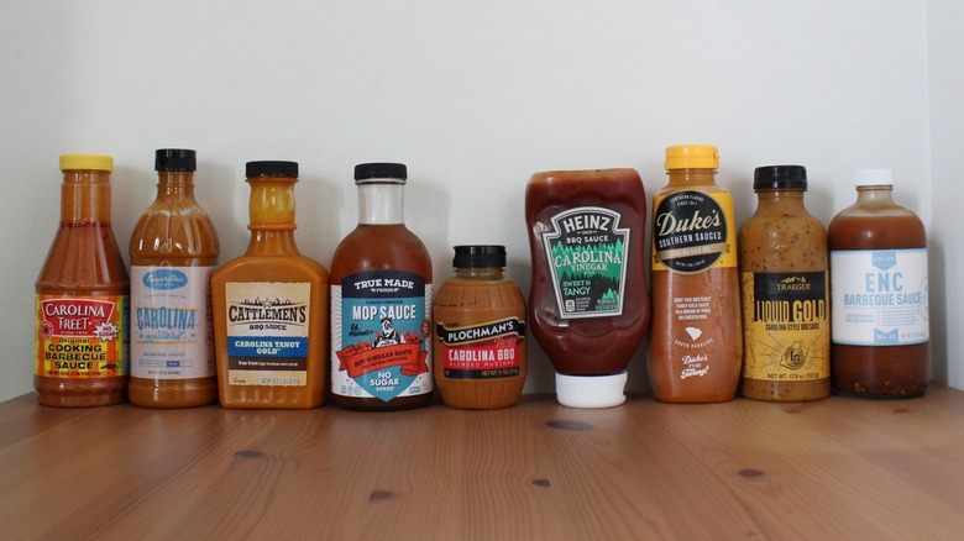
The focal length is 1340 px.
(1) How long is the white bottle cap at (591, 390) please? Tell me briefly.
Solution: I'd say 5.5 cm.
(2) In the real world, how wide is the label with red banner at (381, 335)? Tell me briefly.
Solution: About 7.9 cm, judging by the image.
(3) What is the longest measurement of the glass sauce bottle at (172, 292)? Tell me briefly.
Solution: Best guess, 21.0 cm.
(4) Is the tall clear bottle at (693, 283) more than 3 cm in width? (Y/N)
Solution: Y
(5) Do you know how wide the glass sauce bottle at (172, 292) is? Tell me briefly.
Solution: I'd put it at 6.3 cm.
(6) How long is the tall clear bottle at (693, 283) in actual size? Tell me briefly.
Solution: About 21.0 cm.
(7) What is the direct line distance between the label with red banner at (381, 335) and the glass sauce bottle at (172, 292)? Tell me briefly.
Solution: I get 17.6 cm.
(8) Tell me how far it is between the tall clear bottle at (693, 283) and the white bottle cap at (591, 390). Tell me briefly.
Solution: Somewhere around 12.2 cm.
